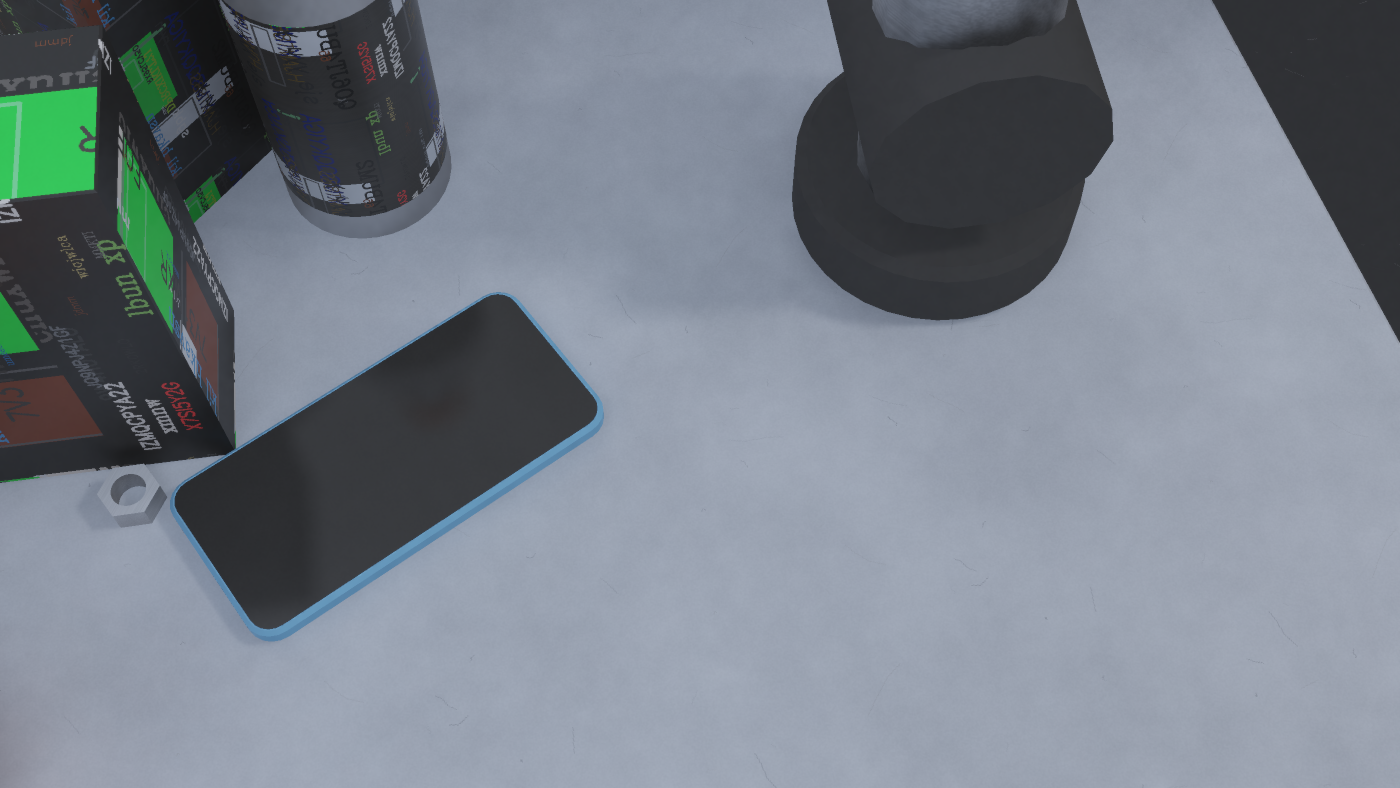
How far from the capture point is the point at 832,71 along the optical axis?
2.351 ft

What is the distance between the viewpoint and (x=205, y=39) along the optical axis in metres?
0.625

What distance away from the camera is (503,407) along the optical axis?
2.073ft

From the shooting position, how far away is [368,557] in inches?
23.76

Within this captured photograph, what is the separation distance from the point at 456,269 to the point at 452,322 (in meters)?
0.030

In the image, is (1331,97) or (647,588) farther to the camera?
(1331,97)

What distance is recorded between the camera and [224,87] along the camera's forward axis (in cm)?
64.9

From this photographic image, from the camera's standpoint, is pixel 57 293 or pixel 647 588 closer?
pixel 57 293

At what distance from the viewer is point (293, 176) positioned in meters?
0.653

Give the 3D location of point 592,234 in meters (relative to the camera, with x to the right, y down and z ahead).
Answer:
(-0.042, -0.063, 0.678)

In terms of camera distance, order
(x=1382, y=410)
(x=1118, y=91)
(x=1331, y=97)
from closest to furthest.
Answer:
(x=1382, y=410) → (x=1118, y=91) → (x=1331, y=97)

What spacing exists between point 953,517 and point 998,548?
0.019 metres

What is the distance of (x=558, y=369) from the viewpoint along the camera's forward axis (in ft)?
2.098

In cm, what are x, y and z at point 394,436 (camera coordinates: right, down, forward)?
(-11.1, 1.5, 62.6)

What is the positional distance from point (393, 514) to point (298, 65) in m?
0.159

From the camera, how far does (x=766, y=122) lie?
70.4 cm

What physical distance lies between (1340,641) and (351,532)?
0.347 meters

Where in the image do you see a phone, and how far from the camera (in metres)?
[384,464], 0.621 metres
